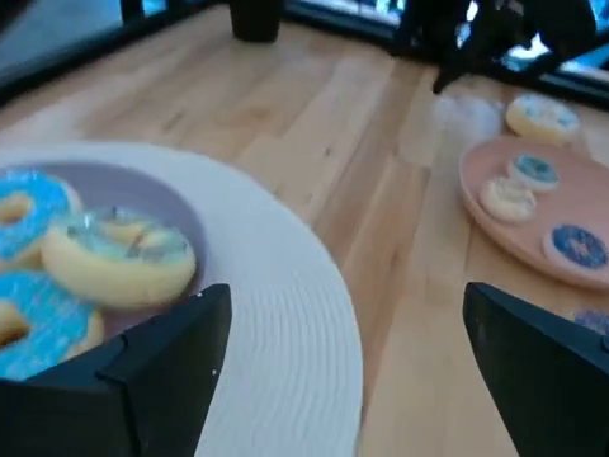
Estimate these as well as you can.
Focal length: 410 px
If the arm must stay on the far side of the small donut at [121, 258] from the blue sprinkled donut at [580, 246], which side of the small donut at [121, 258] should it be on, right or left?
left
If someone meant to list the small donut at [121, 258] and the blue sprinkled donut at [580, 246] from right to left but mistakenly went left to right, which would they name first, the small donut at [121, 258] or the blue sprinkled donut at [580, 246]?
the small donut
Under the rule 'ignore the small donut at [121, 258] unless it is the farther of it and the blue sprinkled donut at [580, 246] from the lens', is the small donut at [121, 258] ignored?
yes
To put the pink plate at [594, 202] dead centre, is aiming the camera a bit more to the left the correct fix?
no
